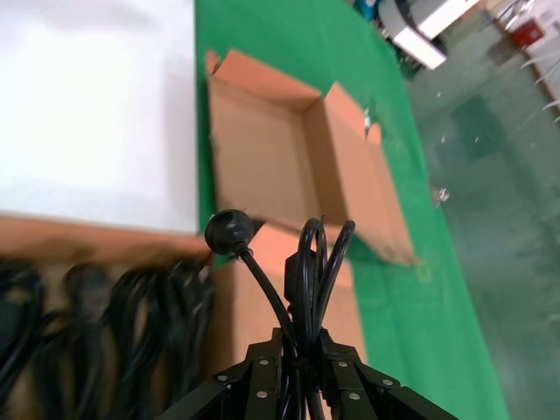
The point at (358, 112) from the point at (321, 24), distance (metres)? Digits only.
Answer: 0.280
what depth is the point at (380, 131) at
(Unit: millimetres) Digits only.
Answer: 721
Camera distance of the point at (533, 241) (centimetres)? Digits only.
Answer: 375.8
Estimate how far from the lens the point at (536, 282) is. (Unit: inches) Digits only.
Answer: 132.2
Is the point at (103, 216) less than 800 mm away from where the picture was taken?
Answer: Yes.
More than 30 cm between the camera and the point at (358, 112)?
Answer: Yes.
